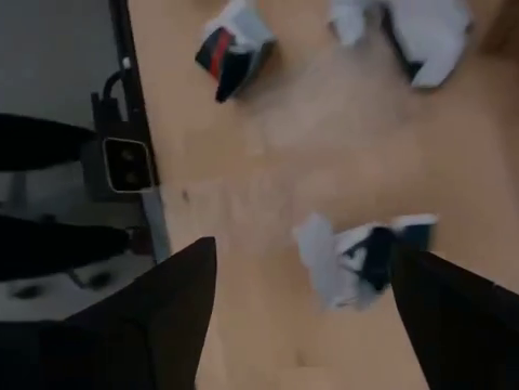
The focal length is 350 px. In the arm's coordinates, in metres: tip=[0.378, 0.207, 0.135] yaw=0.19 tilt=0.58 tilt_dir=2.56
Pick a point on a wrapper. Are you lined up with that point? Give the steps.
Wrapper: at (361, 258)
Going straight down, the gripper lands at: (369, 231)
Offset right in the picture ~ 0.002 m
Offset up in the picture ~ -0.013 m
Picture right, in the arm's axes = (cos(yaw), sin(yaw)) = (cos(0.19), sin(0.19)) = (0.982, 0.189)
Picture up, in the arm's axes = (-sin(yaw), cos(yaw)) = (-0.189, 0.982)
Move = offset right * picture right + offset up * picture up = 0.002 * (0.982, 0.189) + (-0.013) * (-0.189, 0.982) = (0.004, -0.012) m
Goal = tip + move = (0.378, 0.207) + (0.004, -0.012) = (0.382, 0.195) m
Length of the move = sqrt(0.004**2 + (-0.012)**2) = 0.013 m
Lined up (within 0.02 m)? 0.013 < 0.02, so yes
